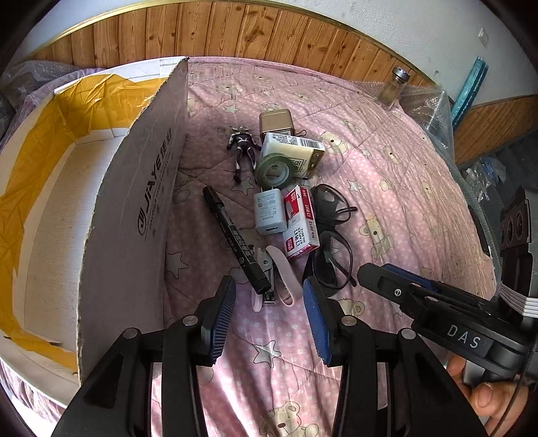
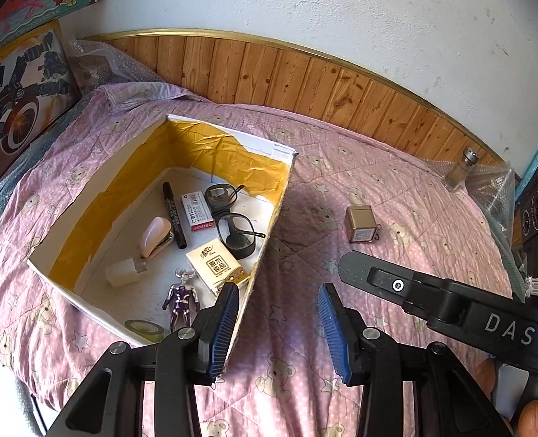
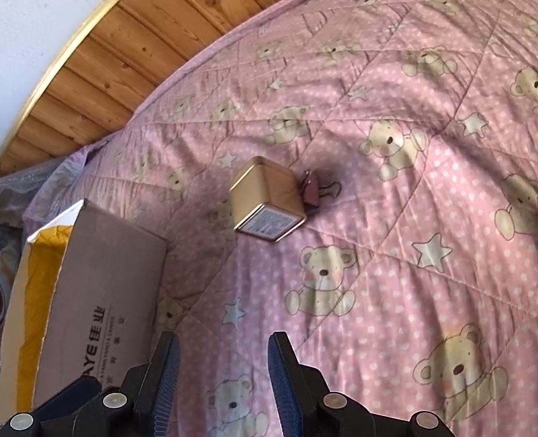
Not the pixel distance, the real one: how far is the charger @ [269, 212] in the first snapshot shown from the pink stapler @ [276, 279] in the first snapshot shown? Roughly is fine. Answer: As the crow flies, the charger @ [269, 212] in the first snapshot shown to the pink stapler @ [276, 279] in the first snapshot shown is 68 mm.
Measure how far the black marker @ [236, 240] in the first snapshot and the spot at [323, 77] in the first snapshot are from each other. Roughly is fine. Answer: The straight-line distance between the black marker @ [236, 240] in the first snapshot and the spot at [323, 77] in the first snapshot is 645 mm.
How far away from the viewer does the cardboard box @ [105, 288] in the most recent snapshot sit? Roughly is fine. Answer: The cardboard box @ [105, 288] in the most recent snapshot sits 274 mm from the camera.
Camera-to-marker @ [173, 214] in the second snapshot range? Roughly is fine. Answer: The range from the camera to the marker @ [173, 214] in the second snapshot is 346 mm.
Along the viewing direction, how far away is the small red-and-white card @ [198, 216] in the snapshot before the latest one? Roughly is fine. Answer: The camera is separated from the small red-and-white card @ [198, 216] in the snapshot before the latest one by 351 mm.
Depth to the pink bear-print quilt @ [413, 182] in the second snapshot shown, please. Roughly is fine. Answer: The pink bear-print quilt @ [413, 182] in the second snapshot shown has a depth from the camera of 625 mm.
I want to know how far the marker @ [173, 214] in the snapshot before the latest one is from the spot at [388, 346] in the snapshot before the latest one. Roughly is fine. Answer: Between the marker @ [173, 214] in the snapshot before the latest one and the spot at [388, 346] in the snapshot before the latest one, the distance is 341 mm.
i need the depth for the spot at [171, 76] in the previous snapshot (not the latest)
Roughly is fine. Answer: The z-distance from the camera to the spot at [171, 76] in the previous snapshot (not the latest) is 600 mm.
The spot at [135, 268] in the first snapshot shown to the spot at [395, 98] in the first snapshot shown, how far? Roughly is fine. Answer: The Euclidean distance from the spot at [135, 268] in the first snapshot shown to the spot at [395, 98] in the first snapshot shown measures 870 mm.
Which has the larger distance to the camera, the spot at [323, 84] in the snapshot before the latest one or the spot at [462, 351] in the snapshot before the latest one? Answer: Checking the spot at [323, 84] in the snapshot before the latest one against the spot at [462, 351] in the snapshot before the latest one, the farther from the camera turns out to be the spot at [323, 84] in the snapshot before the latest one.
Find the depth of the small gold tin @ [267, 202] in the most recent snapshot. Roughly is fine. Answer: The scene depth at the small gold tin @ [267, 202] in the most recent snapshot is 239 mm.
